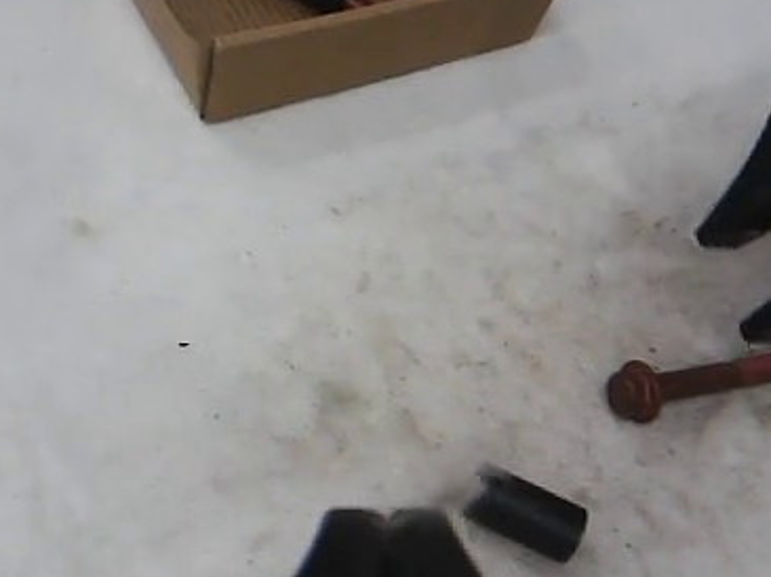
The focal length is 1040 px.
Roughly how long would you say the sleeve is? Round it. -> 3 cm
Compute the depth of the sleeve in camera coordinates. Round it. -> 30 cm
Say the depth of the bolt. Round it. -> 35 cm
